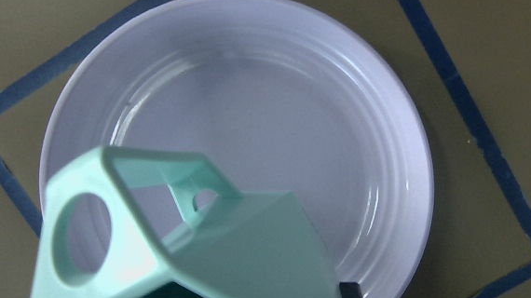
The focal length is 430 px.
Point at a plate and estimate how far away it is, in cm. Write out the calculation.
Pixel: (255, 82)
Endpoints: (76, 71), (432, 196)
Apparent span = sqrt((432 - 76)^2 + (196 - 71)^2) = 377 px
Real span: about 18.8 cm
Distance = focal length * real span / apparent span = 430 * 18.8 / 377 = 21.4 cm
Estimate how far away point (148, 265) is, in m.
0.125
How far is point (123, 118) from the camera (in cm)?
23.3
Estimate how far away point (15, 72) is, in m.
0.236
